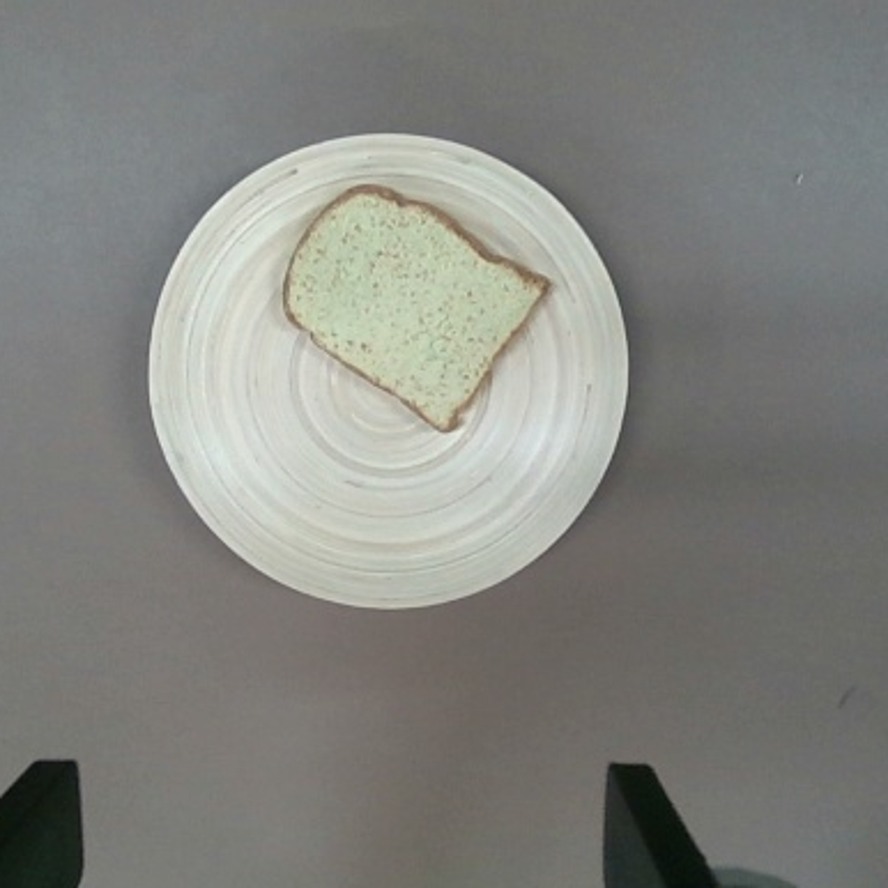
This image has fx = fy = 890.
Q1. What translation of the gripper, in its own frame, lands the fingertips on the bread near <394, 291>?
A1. 0.7 centimeters right, 14.3 centimeters up, 39.8 centimeters forward.

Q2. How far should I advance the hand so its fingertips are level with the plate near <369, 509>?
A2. 44.3 centimeters.

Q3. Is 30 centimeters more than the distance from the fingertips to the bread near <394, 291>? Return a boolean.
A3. False

